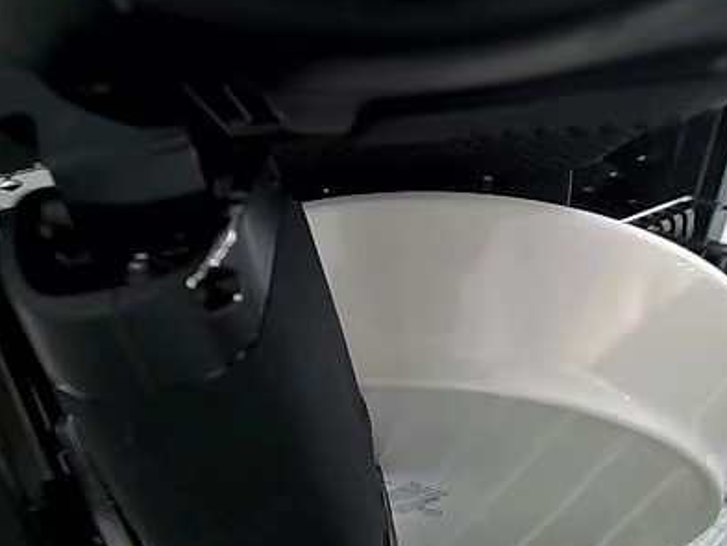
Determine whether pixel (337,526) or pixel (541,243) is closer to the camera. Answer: Pixel (337,526).
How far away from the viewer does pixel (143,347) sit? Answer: About 5.4 centimeters.
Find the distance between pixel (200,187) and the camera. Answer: About 5.9 centimeters.
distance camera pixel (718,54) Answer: About 5.2 centimeters.
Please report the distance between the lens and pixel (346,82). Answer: About 5.3 centimeters.
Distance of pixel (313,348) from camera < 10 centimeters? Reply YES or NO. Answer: YES.
